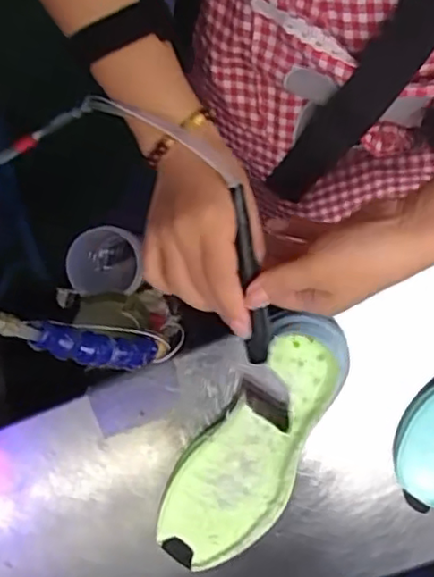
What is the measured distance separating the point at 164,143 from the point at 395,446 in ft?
1.04

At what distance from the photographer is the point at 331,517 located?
21.61 inches

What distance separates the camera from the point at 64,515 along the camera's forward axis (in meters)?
0.59

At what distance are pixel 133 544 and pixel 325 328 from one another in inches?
10.62

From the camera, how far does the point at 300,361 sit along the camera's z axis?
52.3 cm

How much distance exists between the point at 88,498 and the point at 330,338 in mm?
272

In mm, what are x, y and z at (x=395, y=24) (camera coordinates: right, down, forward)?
(111, -165, 381)

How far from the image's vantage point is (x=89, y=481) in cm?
58.7

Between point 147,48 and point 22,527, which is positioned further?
point 22,527

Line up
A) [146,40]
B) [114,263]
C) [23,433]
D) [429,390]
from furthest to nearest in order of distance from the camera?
[114,263]
[23,433]
[429,390]
[146,40]

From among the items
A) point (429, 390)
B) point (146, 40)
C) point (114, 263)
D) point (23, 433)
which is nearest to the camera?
point (146, 40)

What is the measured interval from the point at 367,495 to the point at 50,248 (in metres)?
0.82

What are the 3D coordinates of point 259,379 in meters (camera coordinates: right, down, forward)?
(0.029, 0.062, 0.434)

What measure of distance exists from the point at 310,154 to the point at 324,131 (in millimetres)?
24

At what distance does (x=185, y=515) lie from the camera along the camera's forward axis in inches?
21.04

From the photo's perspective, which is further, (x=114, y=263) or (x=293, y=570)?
(x=114, y=263)

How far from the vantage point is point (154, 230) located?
0.41m

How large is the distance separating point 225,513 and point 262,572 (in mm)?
73

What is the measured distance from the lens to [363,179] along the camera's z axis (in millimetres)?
528

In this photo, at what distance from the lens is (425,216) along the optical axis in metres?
0.35

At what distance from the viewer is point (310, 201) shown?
53.6cm

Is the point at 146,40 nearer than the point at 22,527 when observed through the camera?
Yes

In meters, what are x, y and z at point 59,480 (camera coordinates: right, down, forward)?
(-0.146, 0.177, 0.591)
